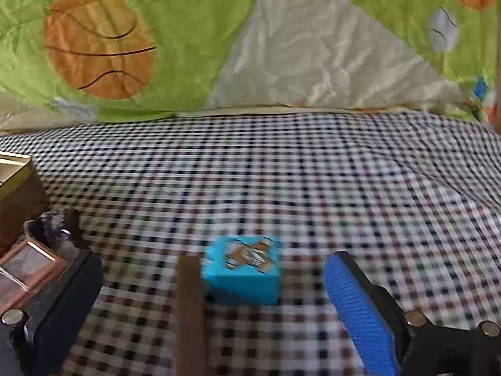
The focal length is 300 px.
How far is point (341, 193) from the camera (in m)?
0.256
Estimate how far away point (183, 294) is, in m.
0.158
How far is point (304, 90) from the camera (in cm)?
37.6
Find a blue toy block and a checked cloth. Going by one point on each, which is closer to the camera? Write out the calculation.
Blue toy block: pixel (240, 272), depth ≈ 16.0 cm
Checked cloth: pixel (440, 209), depth ≈ 21.6 cm
Compare the depths: 16.0 < 21.6
Answer: blue toy block
